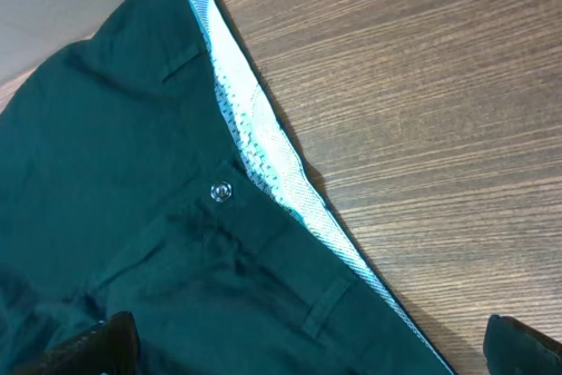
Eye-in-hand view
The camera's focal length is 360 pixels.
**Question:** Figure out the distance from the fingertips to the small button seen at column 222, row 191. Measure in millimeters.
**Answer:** 204 millimetres

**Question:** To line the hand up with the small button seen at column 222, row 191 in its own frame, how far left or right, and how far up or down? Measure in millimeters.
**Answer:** left by 77 millimetres, down by 40 millimetres

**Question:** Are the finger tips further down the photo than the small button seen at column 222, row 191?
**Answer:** yes

